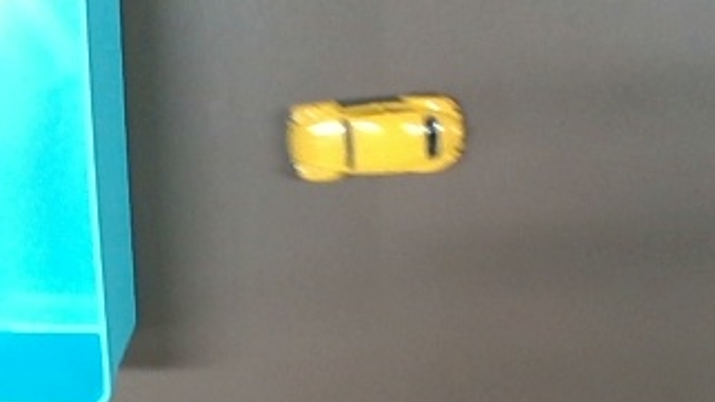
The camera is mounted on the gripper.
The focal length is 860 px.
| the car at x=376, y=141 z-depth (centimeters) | 52 |
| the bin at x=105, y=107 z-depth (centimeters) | 49 |
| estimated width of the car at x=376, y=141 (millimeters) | 46 |
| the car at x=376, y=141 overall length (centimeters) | 11 |
